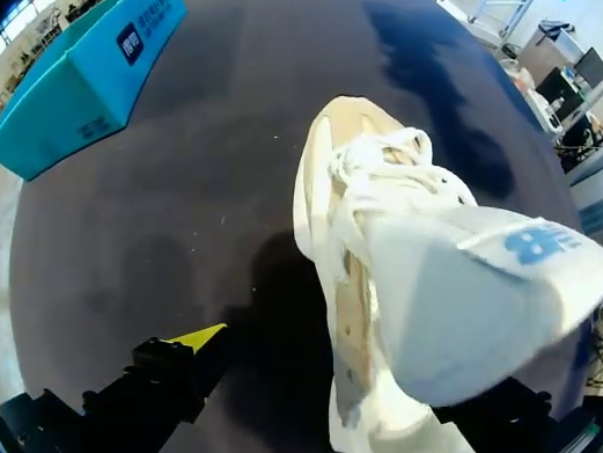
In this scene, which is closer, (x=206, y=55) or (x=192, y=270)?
(x=192, y=270)

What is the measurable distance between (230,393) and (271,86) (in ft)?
0.981

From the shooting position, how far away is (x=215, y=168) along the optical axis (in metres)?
0.209

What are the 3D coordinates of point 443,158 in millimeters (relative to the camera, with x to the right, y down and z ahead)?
(144, -72, 213)

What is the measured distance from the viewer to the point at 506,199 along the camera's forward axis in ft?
0.658

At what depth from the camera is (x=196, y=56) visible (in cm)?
26.8

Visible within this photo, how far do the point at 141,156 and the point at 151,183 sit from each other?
0.042m

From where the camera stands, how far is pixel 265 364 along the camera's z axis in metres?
0.162

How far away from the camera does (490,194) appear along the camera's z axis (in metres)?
0.202

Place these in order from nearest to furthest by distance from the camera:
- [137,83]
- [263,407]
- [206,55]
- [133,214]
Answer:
[263,407], [133,214], [137,83], [206,55]

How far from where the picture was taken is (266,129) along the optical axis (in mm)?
221

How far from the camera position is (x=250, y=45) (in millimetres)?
269

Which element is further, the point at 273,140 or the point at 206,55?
the point at 206,55

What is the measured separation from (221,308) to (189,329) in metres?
0.035

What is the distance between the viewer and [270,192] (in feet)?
0.661

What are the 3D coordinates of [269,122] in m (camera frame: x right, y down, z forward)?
(-0.033, -0.102, 0.224)

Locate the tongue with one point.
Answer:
(471, 301)
